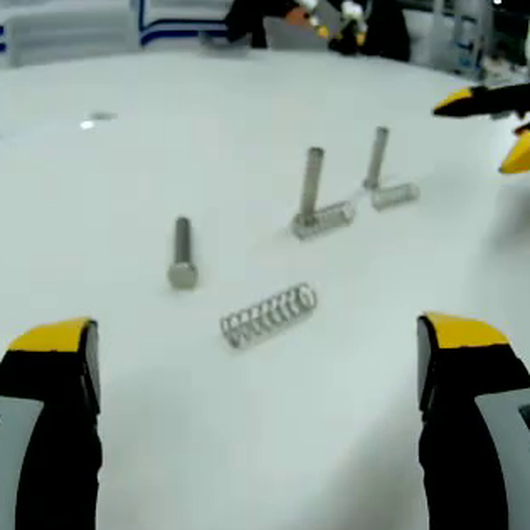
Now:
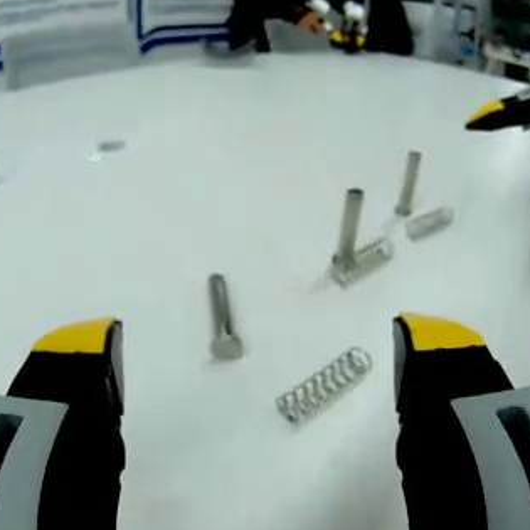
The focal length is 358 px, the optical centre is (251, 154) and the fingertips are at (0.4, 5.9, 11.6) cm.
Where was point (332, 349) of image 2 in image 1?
[281, 282]
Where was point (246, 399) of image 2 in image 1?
[195, 322]
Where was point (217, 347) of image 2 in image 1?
[175, 275]
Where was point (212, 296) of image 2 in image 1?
[177, 235]
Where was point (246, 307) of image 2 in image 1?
[207, 246]
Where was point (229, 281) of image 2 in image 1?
[194, 224]
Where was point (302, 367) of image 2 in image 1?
[249, 296]
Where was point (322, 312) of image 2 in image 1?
[278, 256]
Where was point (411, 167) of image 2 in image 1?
[379, 142]
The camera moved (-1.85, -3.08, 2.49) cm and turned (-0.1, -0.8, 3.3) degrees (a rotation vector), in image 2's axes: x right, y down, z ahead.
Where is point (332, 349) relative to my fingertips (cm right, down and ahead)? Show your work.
In image 1: (281, 282)
Lens distortion: too large to triangulate
Estimated depth ≈ 17.0 cm
Right of the camera ≈ 4.4 cm
Down from the camera ≈ 10.6 cm
From the fingertips = (right, down, depth) - fingertips = (4.4, 10.6, 17.0) - (0.4, 5.9, 11.6) = (4.0, 4.7, 5.4) cm
Would the fingertips close on that exact spot? no
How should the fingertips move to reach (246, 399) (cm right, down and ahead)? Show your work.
In image 1: (195, 322)
Lens distortion: too large to triangulate
Estimated depth ≈ 14.2 cm
Right of the camera ≈ -0.2 cm
Down from the camera ≈ 11.7 cm
From the fingertips = (right, down, depth) - fingertips = (-0.2, 11.7, 14.2) - (0.4, 5.9, 11.6) = (-0.6, 5.8, 2.6) cm
Would the fingertips close on that exact spot? no
